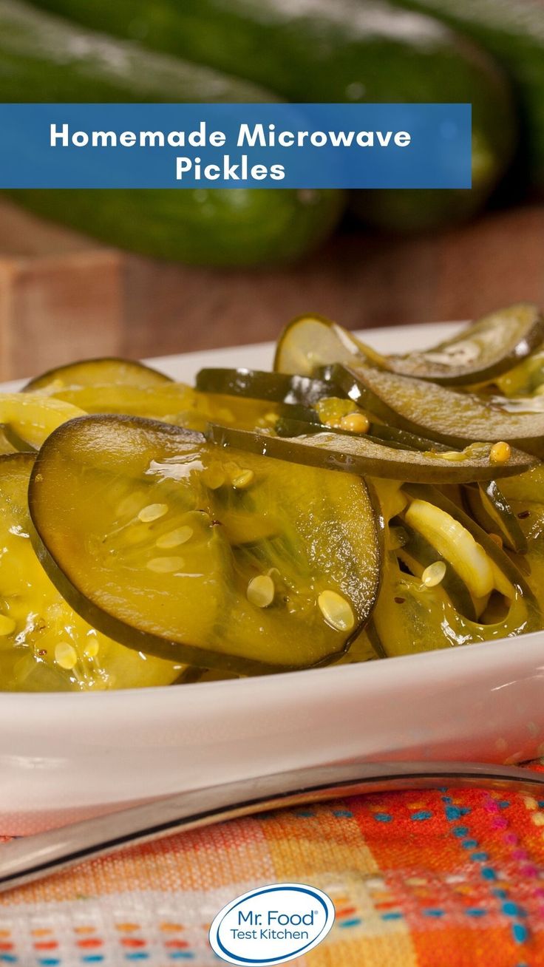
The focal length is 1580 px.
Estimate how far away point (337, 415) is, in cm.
22.8
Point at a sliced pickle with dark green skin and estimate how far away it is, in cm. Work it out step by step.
Position in the image: (185, 555)
Endpoints: (29, 489), (374, 599)
Span in the image = √((374 - 29)² + (599 - 489)²) = 362 px
True span ≈ 4.6 cm
Depth = focal length × true span / span in the image = 1580 × 4.6 / 362 = 20.1 cm
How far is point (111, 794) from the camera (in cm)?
19.1
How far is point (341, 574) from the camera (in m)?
0.20
